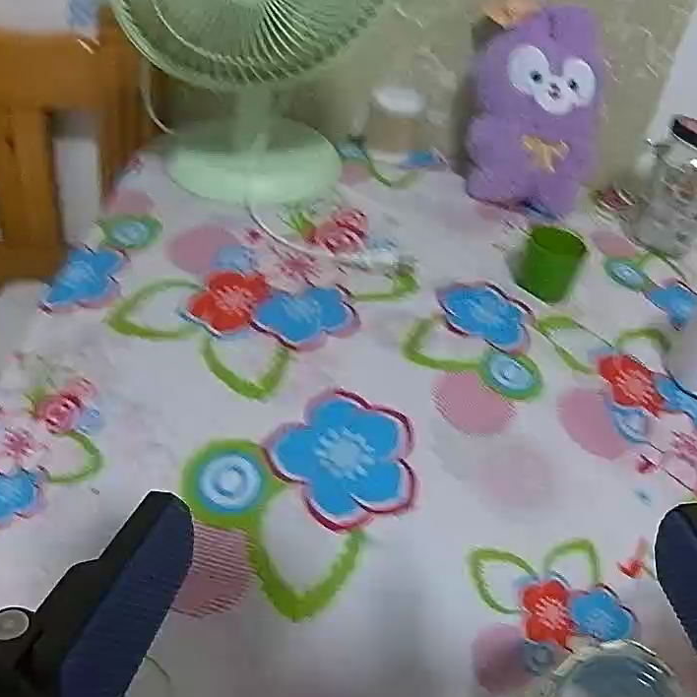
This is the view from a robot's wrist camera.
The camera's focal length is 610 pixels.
Input: If the frame stays fixed, which way must the picture move to put the purple plush rabbit in the centre, left or right?
1. left
2. right
Output: 1
Input: If the camera pans left, will the purple plush rabbit drift toward the middle of the frame?
1. no
2. yes
Output: 1
